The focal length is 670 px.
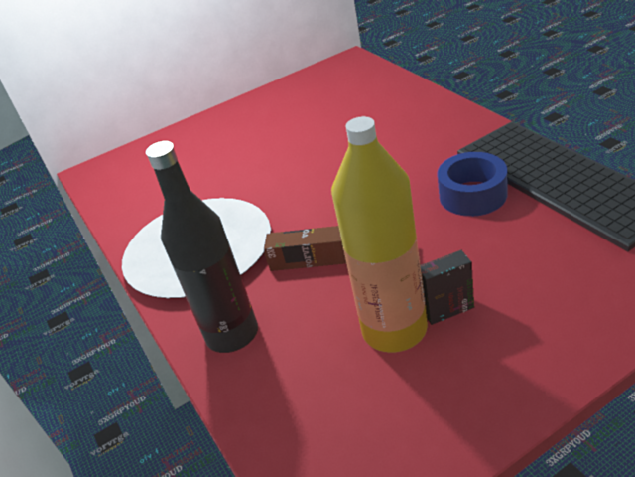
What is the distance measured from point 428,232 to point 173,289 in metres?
0.395

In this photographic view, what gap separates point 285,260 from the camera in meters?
1.014

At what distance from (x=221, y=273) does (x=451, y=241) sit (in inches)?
14.22

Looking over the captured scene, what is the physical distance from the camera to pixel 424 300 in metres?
0.859

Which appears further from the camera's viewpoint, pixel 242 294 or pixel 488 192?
pixel 488 192

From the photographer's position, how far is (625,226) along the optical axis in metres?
0.935

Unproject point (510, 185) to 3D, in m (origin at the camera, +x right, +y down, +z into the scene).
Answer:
(0.313, -0.086, 1.078)

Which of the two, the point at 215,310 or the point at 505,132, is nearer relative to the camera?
the point at 215,310

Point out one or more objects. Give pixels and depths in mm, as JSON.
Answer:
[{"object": "bottle", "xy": [201, 258], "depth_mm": 815}, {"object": "box", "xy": [447, 286], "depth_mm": 852}]

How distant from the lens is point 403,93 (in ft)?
4.539

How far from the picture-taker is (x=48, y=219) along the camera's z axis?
2739 mm

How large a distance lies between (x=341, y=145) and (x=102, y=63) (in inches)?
19.41

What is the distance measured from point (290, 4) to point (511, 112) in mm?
1510

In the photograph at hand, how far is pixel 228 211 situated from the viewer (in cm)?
115.3

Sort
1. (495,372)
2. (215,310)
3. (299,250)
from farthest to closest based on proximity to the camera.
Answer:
(299,250), (215,310), (495,372)

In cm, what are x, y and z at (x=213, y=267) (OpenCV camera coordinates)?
(-12.6, 3.6, 82.9)

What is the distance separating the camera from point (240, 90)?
1.510 m

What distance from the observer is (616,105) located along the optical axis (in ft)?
8.579
